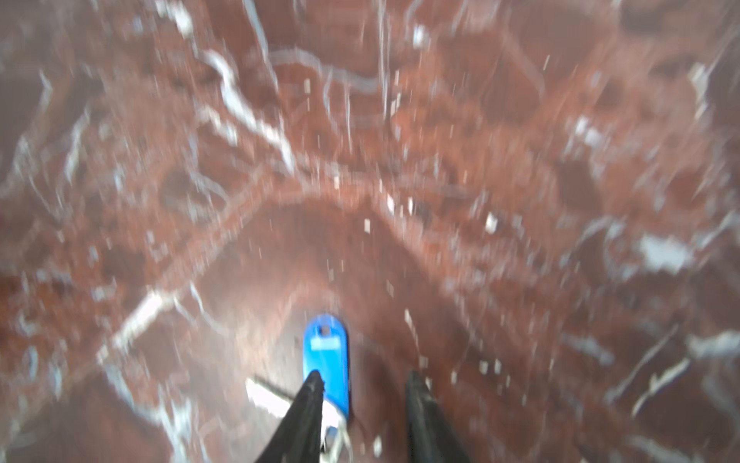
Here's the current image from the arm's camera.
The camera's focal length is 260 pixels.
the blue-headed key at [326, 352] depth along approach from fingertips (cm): 3
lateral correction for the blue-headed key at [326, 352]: left
